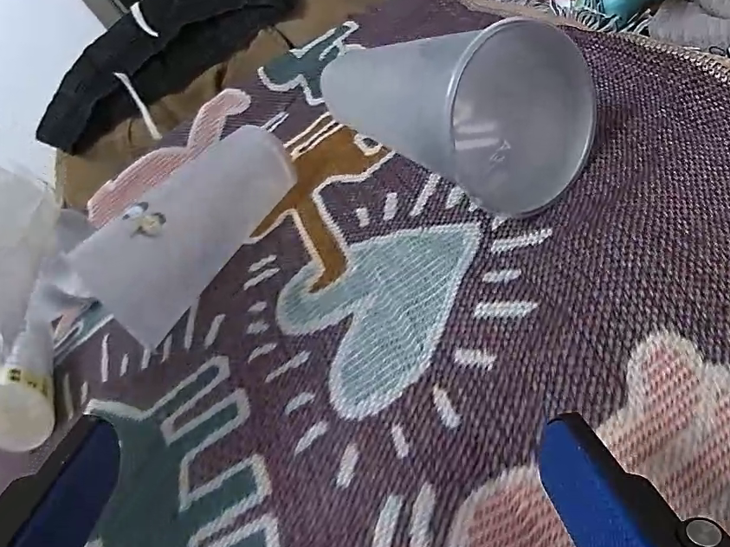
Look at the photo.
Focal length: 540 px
Operator: From this view, does the frosted cup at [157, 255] appear narrower than 10 cm? Reply YES or NO.
Robot: YES
Operator: Is it left or right that the frosted cup needs to move in order to be horizontally centred in the image?
Robot: Right
